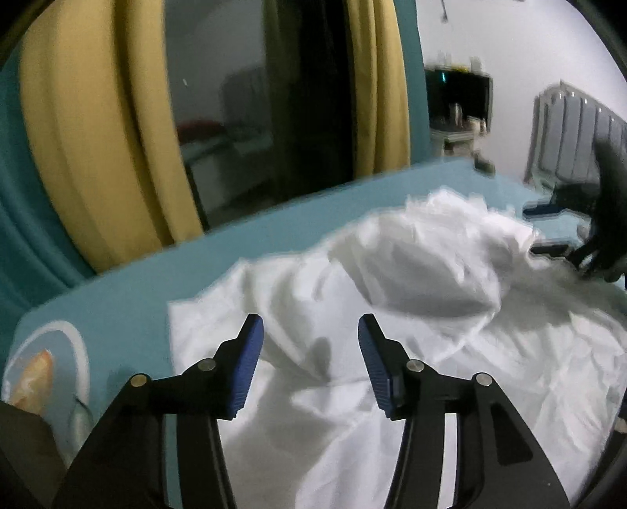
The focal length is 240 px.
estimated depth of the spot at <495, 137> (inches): 47.1
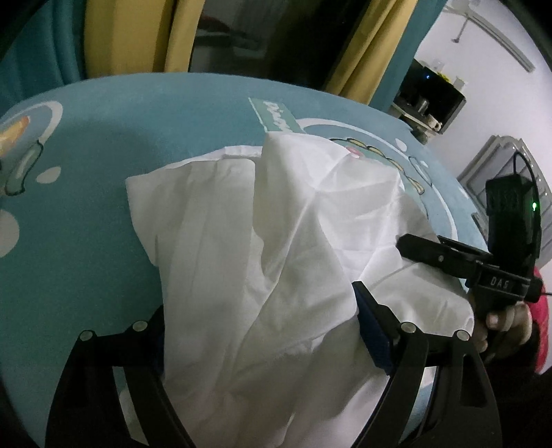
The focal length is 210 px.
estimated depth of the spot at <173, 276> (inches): 3.5
